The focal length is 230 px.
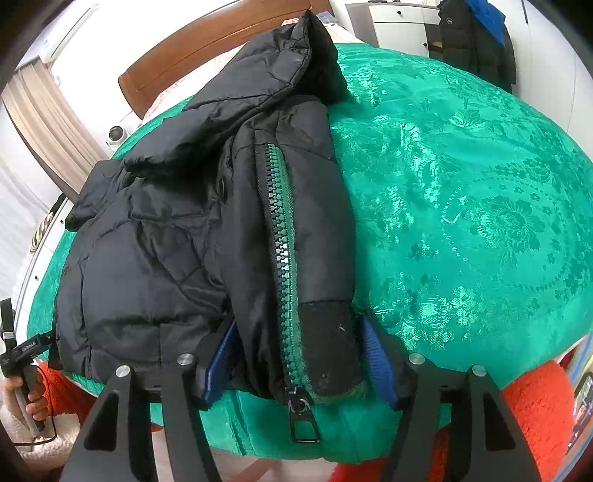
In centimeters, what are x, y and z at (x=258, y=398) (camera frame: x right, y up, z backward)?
(-2.6, -9.1, -12.2)

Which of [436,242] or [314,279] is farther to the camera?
[436,242]

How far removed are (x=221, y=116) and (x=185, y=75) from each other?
1.865 meters

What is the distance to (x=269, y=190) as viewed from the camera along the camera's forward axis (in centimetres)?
11.5

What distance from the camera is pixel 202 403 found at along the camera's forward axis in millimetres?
59

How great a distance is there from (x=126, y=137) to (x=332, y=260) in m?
2.509

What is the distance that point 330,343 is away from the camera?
0.090 m

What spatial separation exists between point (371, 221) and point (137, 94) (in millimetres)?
2266

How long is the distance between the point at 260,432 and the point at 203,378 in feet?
0.284

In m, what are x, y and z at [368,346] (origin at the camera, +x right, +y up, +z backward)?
(0.030, -0.041, -0.092)

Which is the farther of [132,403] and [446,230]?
[446,230]

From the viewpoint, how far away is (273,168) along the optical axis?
0.120 meters

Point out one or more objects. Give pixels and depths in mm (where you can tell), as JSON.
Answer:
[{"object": "sleeve cuff", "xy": [330, 345], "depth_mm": 90}, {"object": "green brocade bedspread", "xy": [463, 193], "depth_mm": 135}, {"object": "green zipper", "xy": [282, 252], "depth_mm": 105}, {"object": "black puffer jacket", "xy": [178, 230]}]

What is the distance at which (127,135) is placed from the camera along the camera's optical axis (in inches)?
60.26

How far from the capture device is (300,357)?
0.089 meters

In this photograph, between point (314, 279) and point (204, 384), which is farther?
point (314, 279)

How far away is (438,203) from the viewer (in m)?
0.137

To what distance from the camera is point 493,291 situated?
98mm
